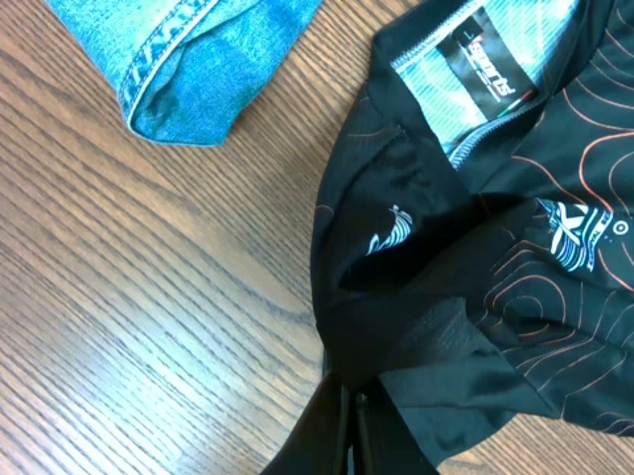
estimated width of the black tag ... 1.1 inches
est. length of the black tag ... 2.0 inches
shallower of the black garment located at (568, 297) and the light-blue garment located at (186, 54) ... the light-blue garment
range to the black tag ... 8.6 inches
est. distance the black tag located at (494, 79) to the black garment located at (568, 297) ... 4.9 inches
